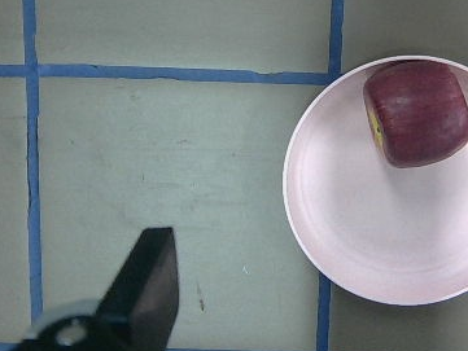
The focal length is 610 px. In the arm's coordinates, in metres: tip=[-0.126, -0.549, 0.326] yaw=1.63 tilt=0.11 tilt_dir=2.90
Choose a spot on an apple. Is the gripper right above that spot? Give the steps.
Apple: at (414, 100)
Where the gripper would land: (325, 103)
Gap right in the picture ≈ 0.059 m
Gap up in the picture ≈ 0.008 m
Picture right, in the arm's axes = (cos(yaw), sin(yaw)) = (cos(1.63), sin(1.63)) = (-0.059, 0.998)
Picture up, in the arm's axes = (-sin(yaw), cos(yaw)) = (-0.998, -0.059)
Move = gap right · picture right + gap up · picture up = 0.059 · (-0.059, 0.998) + 0.008 · (-0.998, -0.059) = (-0.011, 0.058) m
New position = tip + move = (-0.126, -0.549) + (-0.011, 0.058) = (-0.137, -0.491) m
Length of the move = √((-0.011)² + 0.058²) = 0.059 m
Lined up (within 0.02 m)? 0.059 ≥ 0.02, so no
